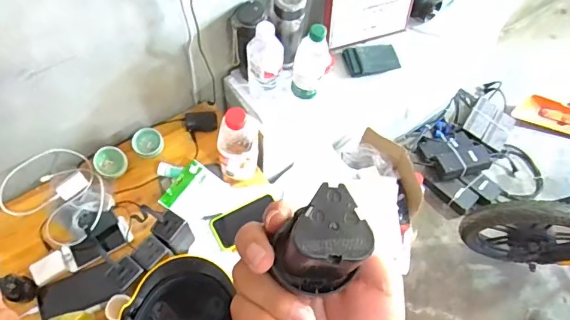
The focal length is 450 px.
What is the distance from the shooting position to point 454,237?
1.477 m

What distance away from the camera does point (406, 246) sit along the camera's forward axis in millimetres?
1178

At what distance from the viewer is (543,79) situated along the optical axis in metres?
1.767

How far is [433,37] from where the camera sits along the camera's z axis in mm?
1744

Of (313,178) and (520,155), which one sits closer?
(313,178)

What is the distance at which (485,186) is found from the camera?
1508 mm

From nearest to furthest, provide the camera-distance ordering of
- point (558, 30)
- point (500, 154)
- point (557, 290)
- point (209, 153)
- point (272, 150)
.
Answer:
point (209, 153)
point (272, 150)
point (557, 290)
point (500, 154)
point (558, 30)

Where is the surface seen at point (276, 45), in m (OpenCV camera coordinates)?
(-0.015, -0.218, 0.858)

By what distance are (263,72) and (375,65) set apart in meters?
0.302

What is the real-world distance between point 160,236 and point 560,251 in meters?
1.043

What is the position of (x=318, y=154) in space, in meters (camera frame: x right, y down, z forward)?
(0.090, -0.014, 1.198)

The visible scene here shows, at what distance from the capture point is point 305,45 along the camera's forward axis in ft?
2.866

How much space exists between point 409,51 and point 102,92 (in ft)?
3.902

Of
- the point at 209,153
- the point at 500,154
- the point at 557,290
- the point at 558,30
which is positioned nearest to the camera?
the point at 209,153

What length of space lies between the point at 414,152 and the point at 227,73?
82.8 cm

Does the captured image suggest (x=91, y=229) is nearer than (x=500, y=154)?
Yes

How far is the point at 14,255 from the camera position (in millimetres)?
927

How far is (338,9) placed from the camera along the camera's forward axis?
971 millimetres

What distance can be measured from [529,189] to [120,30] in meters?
1.452

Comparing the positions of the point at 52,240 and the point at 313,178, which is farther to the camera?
the point at 313,178

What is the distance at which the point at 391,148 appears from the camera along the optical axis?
1.221 meters

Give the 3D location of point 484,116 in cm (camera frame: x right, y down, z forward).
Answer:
(72.8, -15.9, 164.0)

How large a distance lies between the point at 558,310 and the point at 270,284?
1.472 m
